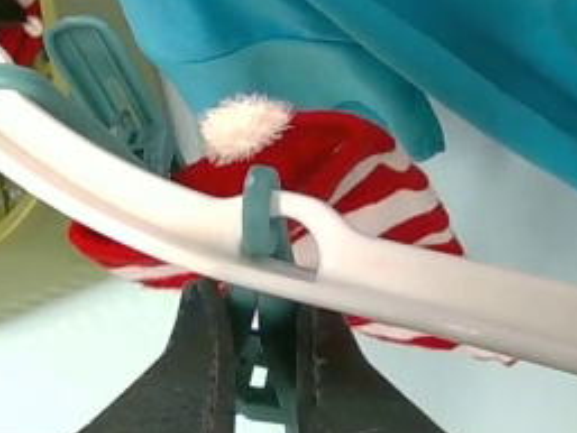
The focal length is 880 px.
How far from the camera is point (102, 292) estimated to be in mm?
606

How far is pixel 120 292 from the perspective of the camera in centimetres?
60.1

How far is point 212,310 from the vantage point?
132mm

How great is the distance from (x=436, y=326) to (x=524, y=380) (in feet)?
1.34

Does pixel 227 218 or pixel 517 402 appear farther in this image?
pixel 517 402

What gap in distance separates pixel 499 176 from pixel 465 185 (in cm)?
2.0

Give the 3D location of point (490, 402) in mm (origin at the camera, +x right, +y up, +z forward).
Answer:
(109, -105, 516)

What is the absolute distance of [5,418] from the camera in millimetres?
608

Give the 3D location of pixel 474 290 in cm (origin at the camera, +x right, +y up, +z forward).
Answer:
(2.5, -1.0, 12.8)

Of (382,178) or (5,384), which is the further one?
(5,384)

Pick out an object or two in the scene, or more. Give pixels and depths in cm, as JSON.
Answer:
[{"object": "teal clip", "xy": [263, 227], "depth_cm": 13.5}]

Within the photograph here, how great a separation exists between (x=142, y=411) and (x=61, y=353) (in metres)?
0.53

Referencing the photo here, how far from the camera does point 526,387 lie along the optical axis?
20.20 inches

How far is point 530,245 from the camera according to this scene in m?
0.53

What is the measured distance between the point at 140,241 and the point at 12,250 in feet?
1.26

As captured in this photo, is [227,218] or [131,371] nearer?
[227,218]

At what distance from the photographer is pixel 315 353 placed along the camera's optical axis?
0.12m

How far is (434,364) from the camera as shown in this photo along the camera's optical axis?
21.01 inches
